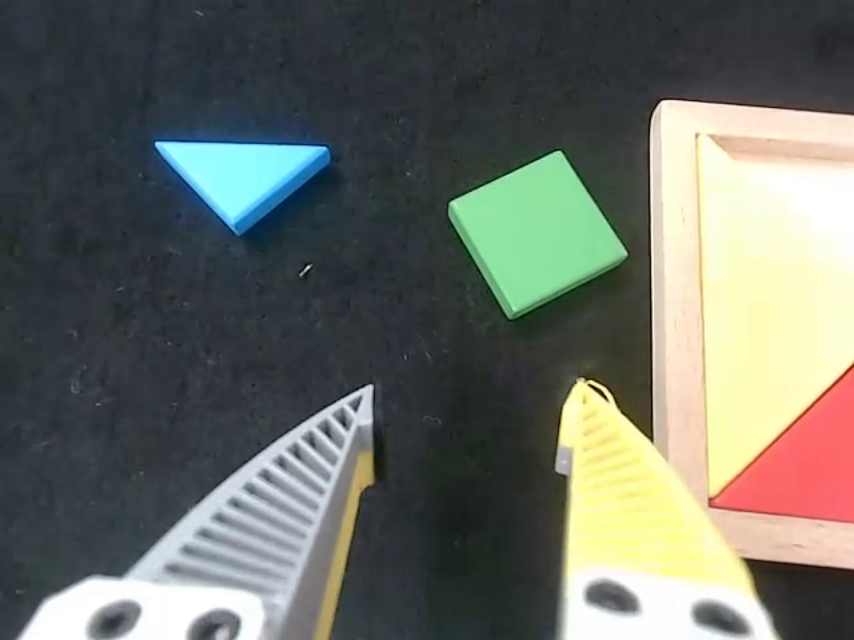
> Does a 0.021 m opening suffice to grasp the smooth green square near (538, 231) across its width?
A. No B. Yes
A
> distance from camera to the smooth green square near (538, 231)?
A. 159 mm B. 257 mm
A
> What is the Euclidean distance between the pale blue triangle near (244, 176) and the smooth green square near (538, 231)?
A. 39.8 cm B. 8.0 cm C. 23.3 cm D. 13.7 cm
B
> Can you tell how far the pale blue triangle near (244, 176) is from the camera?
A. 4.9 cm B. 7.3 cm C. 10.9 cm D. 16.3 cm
D
